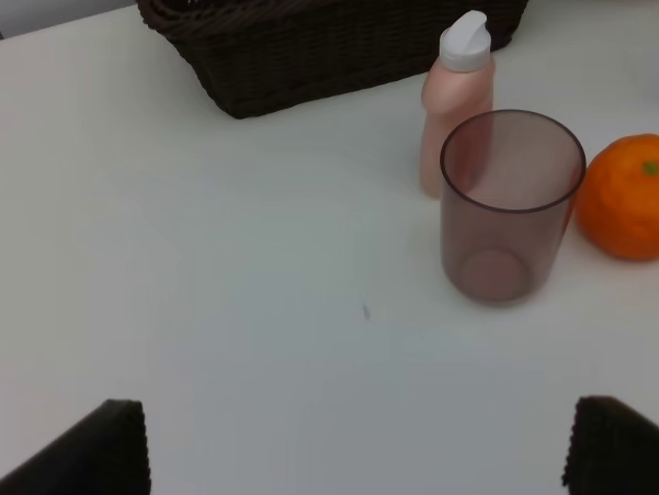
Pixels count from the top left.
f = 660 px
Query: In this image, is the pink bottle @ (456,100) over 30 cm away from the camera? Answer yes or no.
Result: yes
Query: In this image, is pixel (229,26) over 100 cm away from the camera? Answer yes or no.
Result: no
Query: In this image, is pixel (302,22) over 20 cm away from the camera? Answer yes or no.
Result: yes
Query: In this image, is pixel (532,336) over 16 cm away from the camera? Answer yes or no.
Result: yes
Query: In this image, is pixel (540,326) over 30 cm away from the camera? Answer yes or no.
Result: yes
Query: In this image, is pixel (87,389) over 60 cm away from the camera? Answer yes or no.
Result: no
